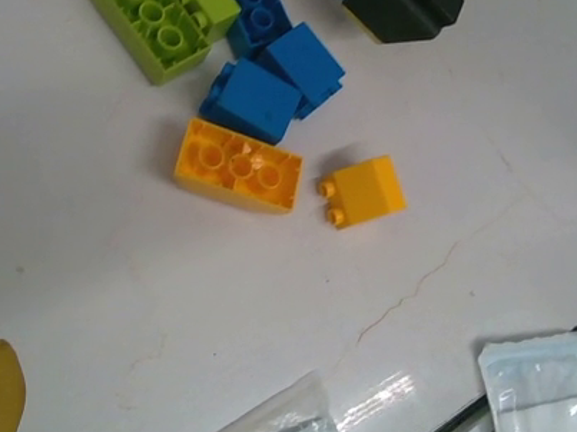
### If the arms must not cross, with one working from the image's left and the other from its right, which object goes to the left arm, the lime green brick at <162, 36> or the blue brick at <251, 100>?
The lime green brick

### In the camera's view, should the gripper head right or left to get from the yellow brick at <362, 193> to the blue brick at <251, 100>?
Left

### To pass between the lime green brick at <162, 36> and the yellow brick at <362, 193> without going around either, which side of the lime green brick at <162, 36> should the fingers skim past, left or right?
Right

